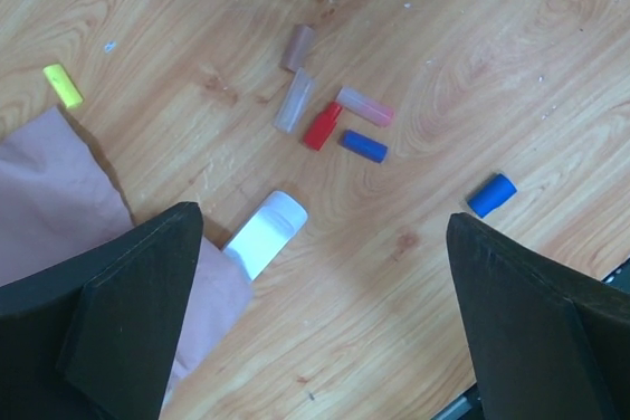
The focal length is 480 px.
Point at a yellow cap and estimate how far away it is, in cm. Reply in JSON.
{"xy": [56, 76], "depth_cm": 32.4}
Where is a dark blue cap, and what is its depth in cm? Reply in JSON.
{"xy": [365, 146], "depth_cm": 32.5}
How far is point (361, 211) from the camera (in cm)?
34.0
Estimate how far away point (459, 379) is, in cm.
35.3
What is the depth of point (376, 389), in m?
0.356
